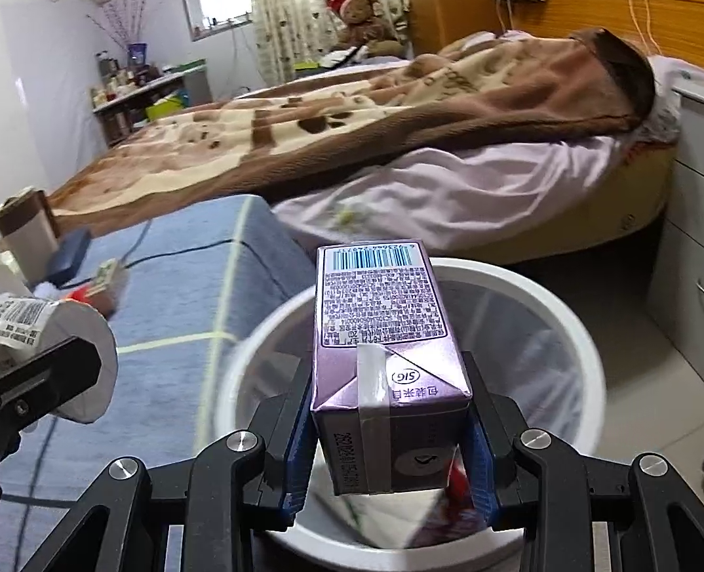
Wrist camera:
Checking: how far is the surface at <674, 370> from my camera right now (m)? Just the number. 0.658
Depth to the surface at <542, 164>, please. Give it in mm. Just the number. 595
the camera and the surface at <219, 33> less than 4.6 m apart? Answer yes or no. yes
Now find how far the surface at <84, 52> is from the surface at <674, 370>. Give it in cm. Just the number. 323.6
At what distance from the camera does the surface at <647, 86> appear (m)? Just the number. 0.524
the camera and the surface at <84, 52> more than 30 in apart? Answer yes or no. yes
